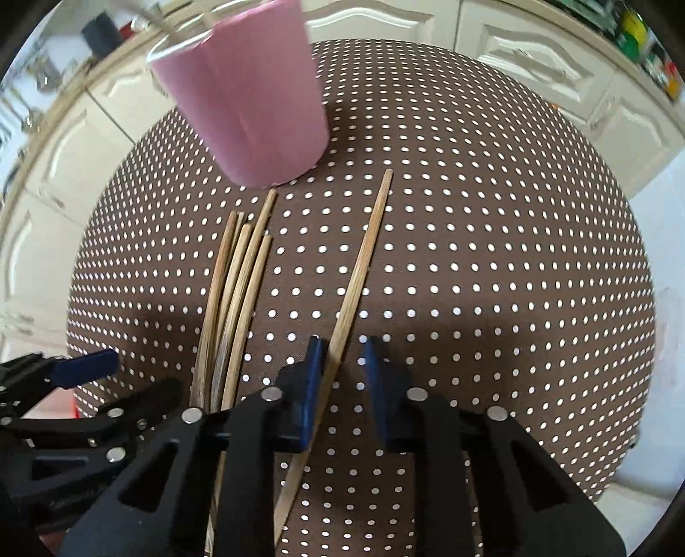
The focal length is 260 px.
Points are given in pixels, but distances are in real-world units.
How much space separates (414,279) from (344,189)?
0.217 ft

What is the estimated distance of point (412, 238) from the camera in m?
0.136

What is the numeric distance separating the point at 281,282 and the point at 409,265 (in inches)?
2.65

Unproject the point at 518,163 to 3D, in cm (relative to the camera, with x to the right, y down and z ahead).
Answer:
(12.7, -8.3, 14.5)

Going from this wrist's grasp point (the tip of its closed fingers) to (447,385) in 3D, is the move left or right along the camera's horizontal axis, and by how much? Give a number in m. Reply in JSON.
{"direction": "right", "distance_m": 0.050}

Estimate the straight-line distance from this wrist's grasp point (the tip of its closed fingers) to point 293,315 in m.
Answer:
0.031

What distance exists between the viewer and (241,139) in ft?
0.375

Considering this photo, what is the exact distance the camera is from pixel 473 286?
0.413 feet

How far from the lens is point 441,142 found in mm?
154

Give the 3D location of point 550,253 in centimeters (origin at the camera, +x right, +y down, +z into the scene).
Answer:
(12.9, -1.6, 12.5)

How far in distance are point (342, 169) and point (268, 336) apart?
0.353 ft

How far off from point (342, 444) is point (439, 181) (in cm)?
15.5

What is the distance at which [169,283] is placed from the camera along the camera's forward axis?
5.68 inches

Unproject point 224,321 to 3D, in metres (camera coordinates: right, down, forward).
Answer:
(-0.064, 0.023, 0.133)

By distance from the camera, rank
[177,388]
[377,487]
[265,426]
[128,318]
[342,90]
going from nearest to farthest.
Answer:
1. [265,426]
2. [377,487]
3. [177,388]
4. [128,318]
5. [342,90]

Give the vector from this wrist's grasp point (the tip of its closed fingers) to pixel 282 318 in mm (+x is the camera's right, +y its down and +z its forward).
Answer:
(-31, -17, 2)

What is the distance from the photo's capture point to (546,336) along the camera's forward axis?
0.112 metres

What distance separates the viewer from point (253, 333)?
0.426ft

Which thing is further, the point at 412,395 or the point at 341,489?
the point at 341,489

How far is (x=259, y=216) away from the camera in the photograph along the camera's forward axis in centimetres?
14.9

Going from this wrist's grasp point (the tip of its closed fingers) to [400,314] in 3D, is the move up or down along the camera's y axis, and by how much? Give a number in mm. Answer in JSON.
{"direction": "up", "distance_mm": 19}

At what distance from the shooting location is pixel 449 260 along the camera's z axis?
131mm

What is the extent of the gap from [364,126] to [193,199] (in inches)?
5.23

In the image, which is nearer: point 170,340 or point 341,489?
point 341,489

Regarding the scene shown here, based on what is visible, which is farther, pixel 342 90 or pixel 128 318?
pixel 342 90

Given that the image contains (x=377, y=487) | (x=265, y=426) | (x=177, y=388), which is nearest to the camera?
(x=265, y=426)

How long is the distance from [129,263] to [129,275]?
0.011m
